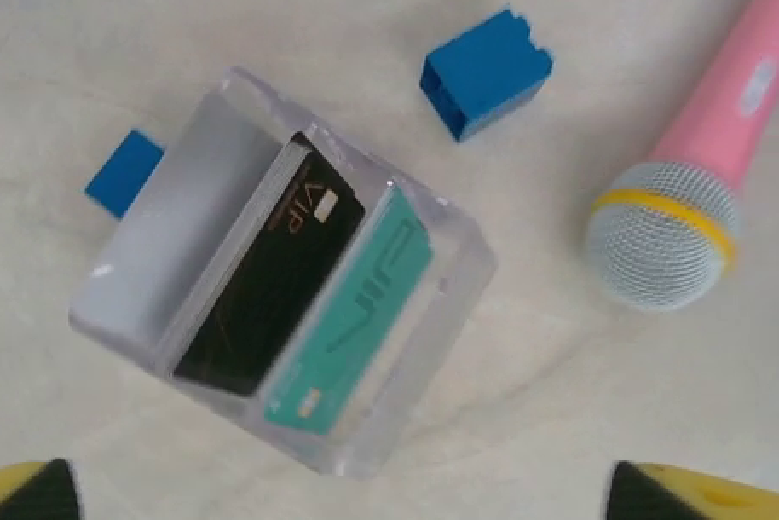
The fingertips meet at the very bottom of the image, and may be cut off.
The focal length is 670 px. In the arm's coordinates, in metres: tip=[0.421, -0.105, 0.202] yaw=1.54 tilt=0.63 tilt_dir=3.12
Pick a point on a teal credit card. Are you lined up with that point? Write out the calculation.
Teal credit card: pixel (329, 362)
Where the gripper would land if lowered vertically: (342, 414)
Gap right in the image ≈ -0.005 m
Gap up in the image ≈ 0.020 m
Image right, in the arm's axes = (cos(yaw), sin(yaw)) = (cos(1.54), sin(1.54)) = (0.031, 1.000)
Image up, in the arm's axes = (-sin(yaw), cos(yaw)) = (-1.000, 0.031)
Move = gap right × image right + gap up × image up = -0.005 × (0.031, 1.000) + 0.020 × (-1.000, 0.031) = (-0.020, -0.004) m
Goal = tip + move = (0.421, -0.105) + (-0.020, -0.004) = (0.401, -0.109) m
Length of the move = √((-0.020)² + (-0.004)²) = 0.02040 m
Lined up (within 0.02 m)? 0.02040 ≥ 0.02, so no
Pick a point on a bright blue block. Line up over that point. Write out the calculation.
Bright blue block: pixel (488, 72)
Where the gripper would land if lowered vertically: (342, 414)
Gap right in the image ≈ 0.057 m
Gap up in the image ≈ 0.129 m
Image right, in the arm's axes = (cos(yaw), sin(yaw)) = (cos(1.54), sin(1.54)) = (0.031, 1.000)
Image up, in the arm's axes = (-sin(yaw), cos(yaw)) = (-1.000, 0.031)
Move = gap right × image right + gap up × image up = 0.057 × (0.031, 1.000) + 0.129 × (-1.000, 0.031) = (-0.127, 0.061) m
Goal = tip + move = (0.421, -0.105) + (-0.127, 0.061) = (0.294, -0.044) m
Length of the move = √((-0.127)² + 0.061²) = 0.141 m
Lined up already (within 0.02 m)? 0.141 ≥ 0.02, so no
